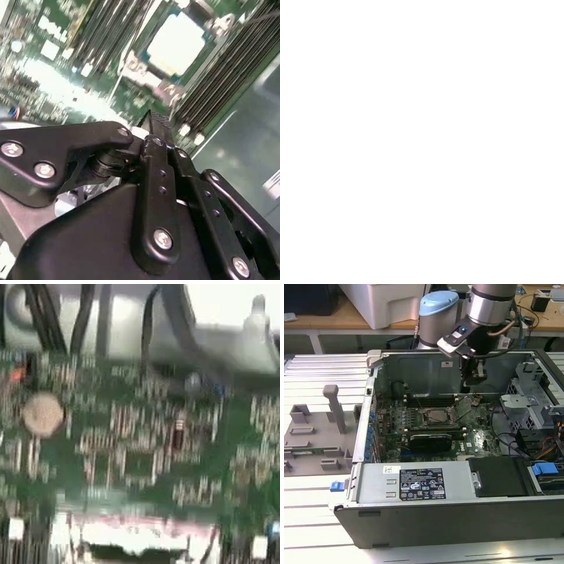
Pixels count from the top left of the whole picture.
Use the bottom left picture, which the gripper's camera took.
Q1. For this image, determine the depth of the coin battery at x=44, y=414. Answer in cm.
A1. 24.2 cm.

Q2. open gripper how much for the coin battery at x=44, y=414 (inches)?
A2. 0.8 in.

